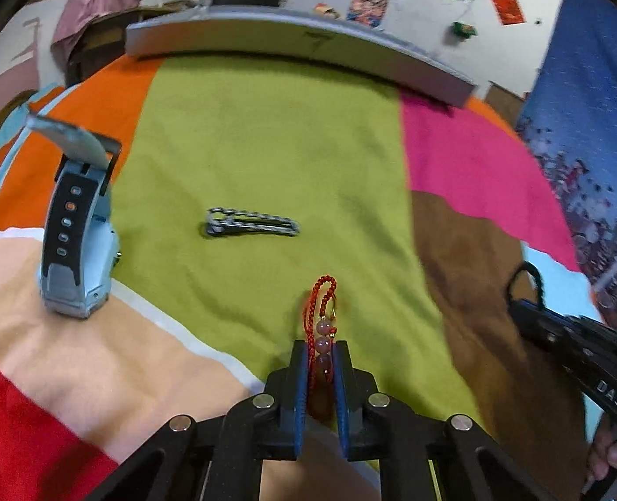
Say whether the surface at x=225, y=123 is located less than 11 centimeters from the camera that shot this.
No
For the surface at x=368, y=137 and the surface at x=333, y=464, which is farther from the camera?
surface at x=368, y=137
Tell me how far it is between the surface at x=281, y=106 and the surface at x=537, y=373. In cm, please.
26.0
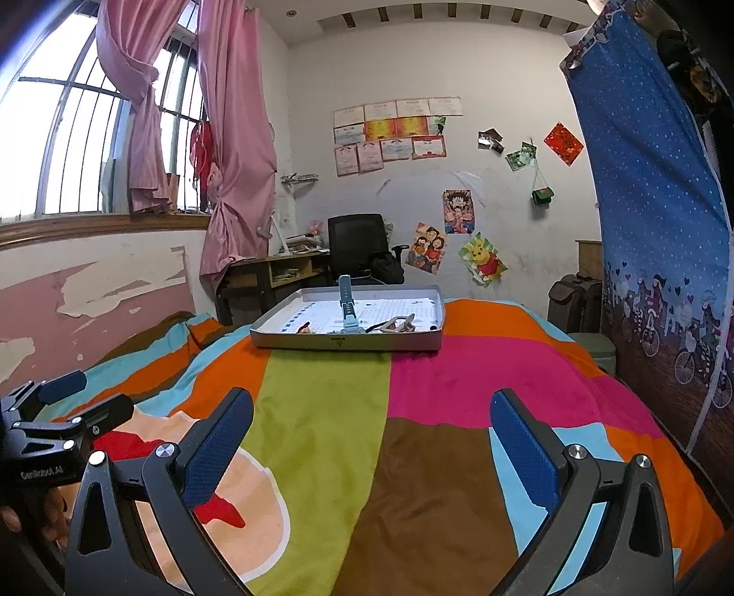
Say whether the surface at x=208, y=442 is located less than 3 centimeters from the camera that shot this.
No
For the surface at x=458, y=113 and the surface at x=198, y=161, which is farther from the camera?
surface at x=458, y=113
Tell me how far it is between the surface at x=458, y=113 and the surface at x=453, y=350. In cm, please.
233.8
